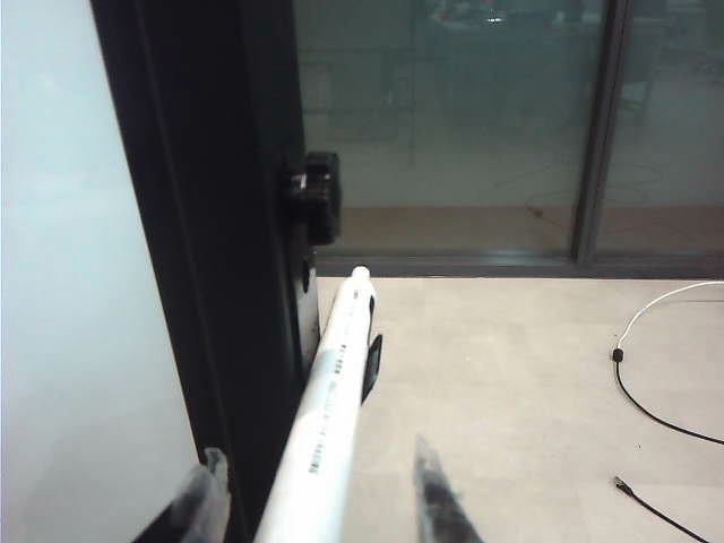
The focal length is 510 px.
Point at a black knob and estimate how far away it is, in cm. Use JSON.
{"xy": [315, 195], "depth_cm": 11.4}
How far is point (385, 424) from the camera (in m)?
1.26
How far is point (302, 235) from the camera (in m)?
0.12
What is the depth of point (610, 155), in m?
1.68
